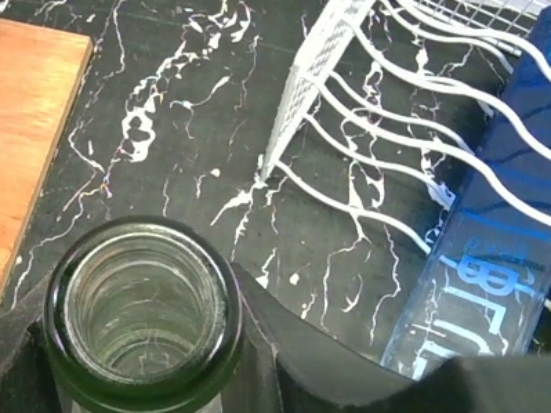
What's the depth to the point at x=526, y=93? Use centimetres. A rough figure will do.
40 centimetres
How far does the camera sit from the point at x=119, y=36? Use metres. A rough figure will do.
0.45 metres
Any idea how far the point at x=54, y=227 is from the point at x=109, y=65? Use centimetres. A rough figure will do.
13 centimetres
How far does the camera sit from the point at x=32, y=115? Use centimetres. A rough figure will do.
40 centimetres
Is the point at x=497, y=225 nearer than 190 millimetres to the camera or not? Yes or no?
no
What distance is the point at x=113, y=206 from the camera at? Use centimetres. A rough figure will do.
40 centimetres
